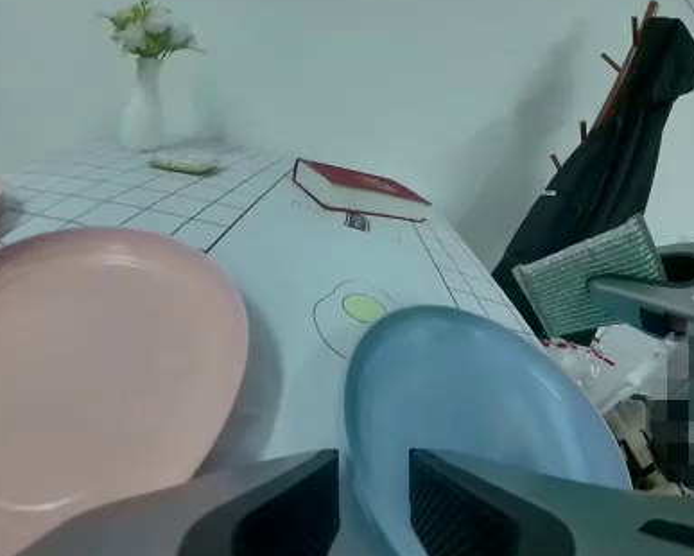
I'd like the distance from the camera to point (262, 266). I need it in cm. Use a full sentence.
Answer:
The camera is separated from point (262, 266) by 27.2cm.
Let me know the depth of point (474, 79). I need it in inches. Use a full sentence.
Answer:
The range from the camera to point (474, 79) is 26.6in.
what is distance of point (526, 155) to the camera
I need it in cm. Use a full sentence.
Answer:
The camera is separated from point (526, 155) by 76.7cm.
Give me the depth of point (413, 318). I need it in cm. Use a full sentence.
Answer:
The camera sees point (413, 318) at a depth of 22.2cm.
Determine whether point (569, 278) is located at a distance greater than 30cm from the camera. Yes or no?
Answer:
No.
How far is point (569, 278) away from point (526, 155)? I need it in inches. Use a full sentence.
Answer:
The distance separating point (569, 278) and point (526, 155) is roughly 32.2in.
